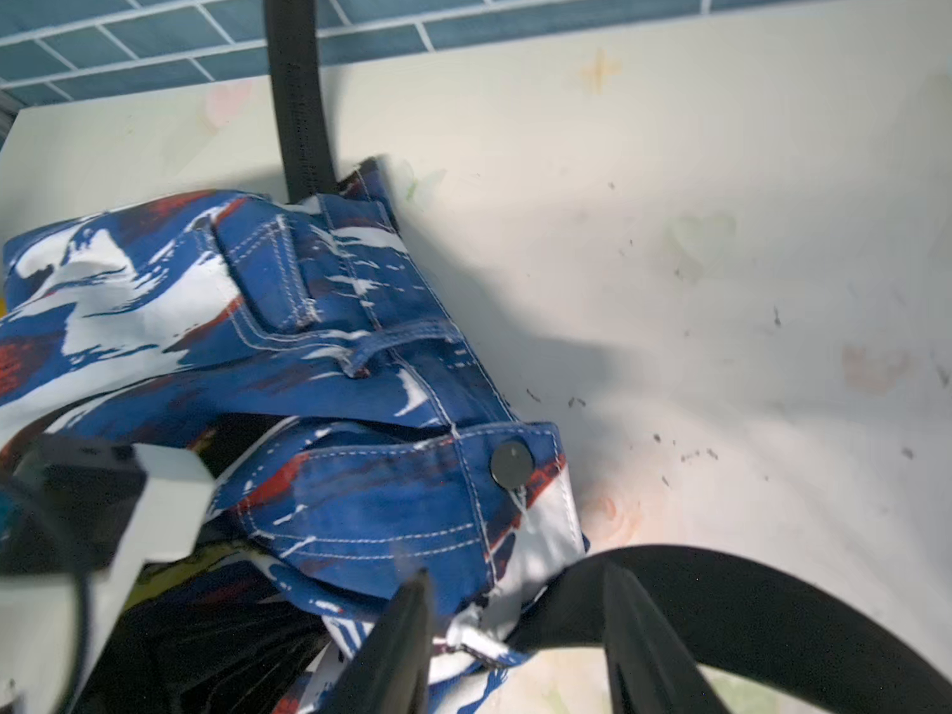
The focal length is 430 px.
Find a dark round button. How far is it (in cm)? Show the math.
Location: (513, 462)
Edge pixels: (496, 481), (528, 449)
Size in pixels = √((528 - 496)² + (481 - 449)²) = 45 px
Actual size ≈ 1.6 cm
Depth = focal length · actual size / size in pixels = 430 · 1.6 / 45 = 15.3 cm
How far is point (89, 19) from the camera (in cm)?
39.0
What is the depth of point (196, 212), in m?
0.222
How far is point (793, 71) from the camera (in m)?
0.270
